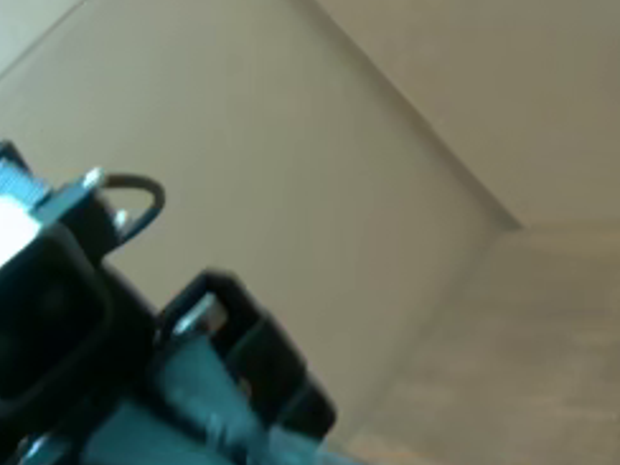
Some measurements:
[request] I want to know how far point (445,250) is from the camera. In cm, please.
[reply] Estimated at 124.7 cm.
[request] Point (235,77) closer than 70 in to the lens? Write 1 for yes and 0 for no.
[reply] 1
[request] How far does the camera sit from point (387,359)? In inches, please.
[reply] 47.7 in, roughly.
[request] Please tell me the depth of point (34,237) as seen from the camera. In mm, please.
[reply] The depth is 216 mm.
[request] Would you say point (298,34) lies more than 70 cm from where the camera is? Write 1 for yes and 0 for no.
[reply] 1
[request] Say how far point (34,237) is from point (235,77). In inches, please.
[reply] The distance is about 38.3 in.
